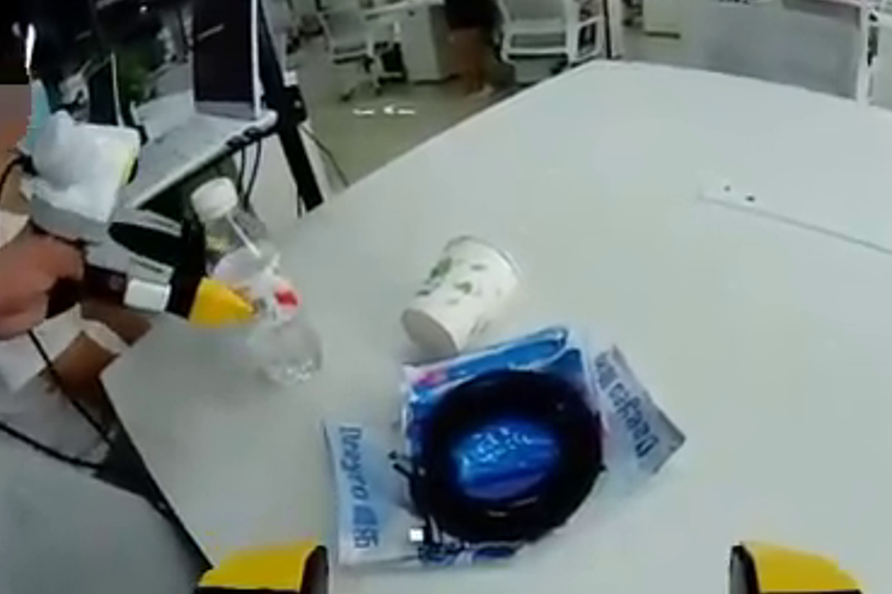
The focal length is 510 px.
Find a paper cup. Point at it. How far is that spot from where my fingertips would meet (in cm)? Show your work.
Where the fingertips would meet: at (556, 530), depth ≈ 12.8 cm
Paper cup: at (472, 278), depth ≈ 37.6 cm
Ahead = object depth - fingertip depth = 37.6 - 12.8 = 24.8 cm
Right of the fingertips ≈ -4.2 cm
Down from the fingertips ≈ -8.8 cm
Distance = sqrt(ahead^2 + right^2 + down^2) = sqrt(24.8^2 + (-4.2)^2 + (-8.8)^2) = 26.6 cm
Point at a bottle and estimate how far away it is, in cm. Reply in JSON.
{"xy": [240, 254], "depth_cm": 31.6}
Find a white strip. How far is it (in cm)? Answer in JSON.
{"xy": [728, 194], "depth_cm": 53.5}
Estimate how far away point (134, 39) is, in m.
3.420
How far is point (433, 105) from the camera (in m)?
3.472
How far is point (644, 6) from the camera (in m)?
4.712
